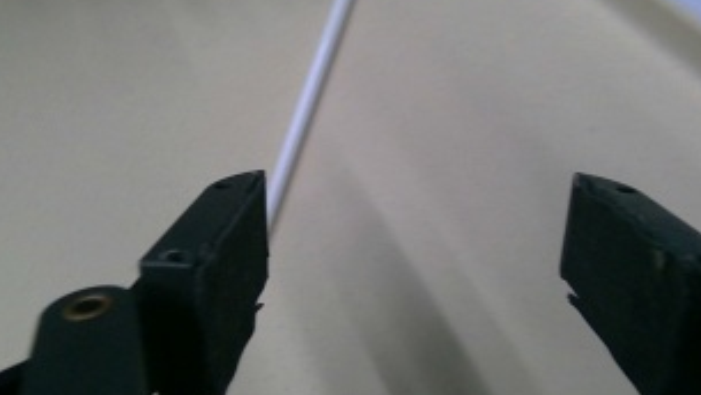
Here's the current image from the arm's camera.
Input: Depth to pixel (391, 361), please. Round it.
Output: It's about 14 centimetres away.
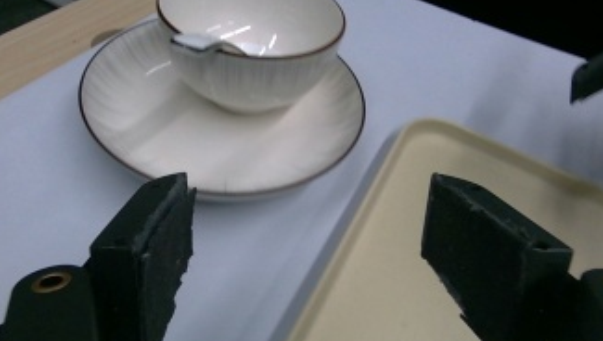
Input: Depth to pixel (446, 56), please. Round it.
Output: It's about 39 centimetres away.
